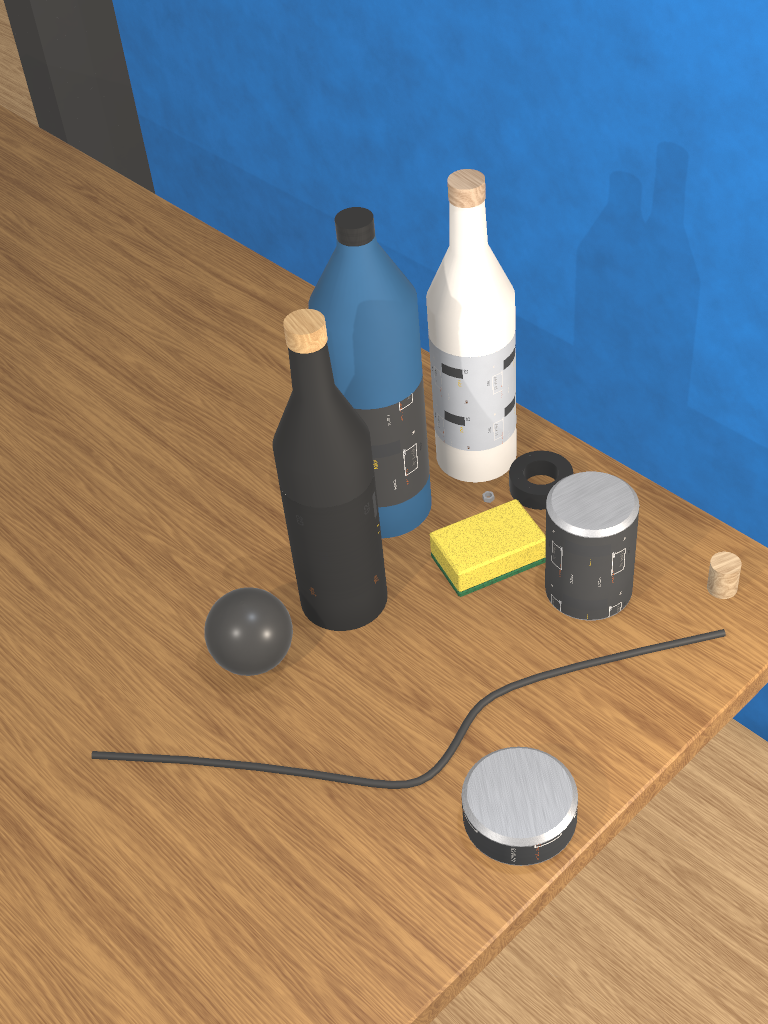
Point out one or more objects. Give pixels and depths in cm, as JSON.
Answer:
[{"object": "bottle", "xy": [379, 364], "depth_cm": 110.5}]

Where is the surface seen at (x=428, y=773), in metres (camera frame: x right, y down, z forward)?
(0.034, 0.201, 1.062)

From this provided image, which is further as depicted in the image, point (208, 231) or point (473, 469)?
point (208, 231)

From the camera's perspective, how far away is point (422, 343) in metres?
2.01

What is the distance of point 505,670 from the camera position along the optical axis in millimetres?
1133

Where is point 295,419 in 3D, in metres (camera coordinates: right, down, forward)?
(-0.066, -0.069, 1.032)

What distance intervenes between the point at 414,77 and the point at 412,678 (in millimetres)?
876

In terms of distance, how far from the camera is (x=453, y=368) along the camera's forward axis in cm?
119.6

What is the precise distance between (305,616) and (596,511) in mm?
269

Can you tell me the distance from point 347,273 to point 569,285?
2.259ft

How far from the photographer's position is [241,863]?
1.03m

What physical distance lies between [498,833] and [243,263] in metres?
0.81

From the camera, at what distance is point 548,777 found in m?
1.02

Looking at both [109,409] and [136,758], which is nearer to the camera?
[136,758]

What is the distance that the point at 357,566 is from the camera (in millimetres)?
1124

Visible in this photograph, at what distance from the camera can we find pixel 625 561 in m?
1.12

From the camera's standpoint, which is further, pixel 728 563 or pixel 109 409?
pixel 109 409

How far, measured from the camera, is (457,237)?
112.5 centimetres
